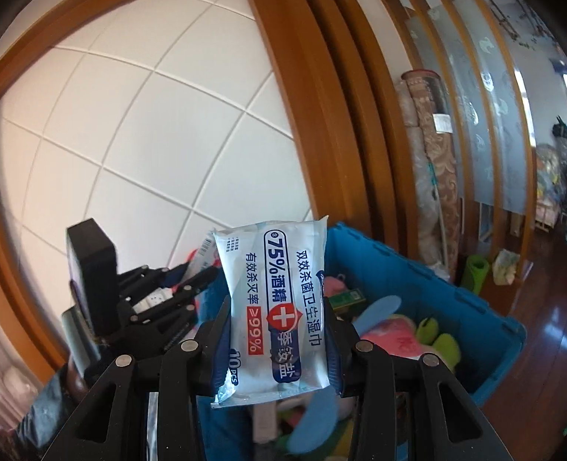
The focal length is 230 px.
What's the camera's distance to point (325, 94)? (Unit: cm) 68.8 cm
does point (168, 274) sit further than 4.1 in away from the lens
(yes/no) Yes
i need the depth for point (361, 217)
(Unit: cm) 84.5 cm
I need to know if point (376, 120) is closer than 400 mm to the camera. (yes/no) No
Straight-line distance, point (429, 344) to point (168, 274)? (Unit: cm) 37.7 cm
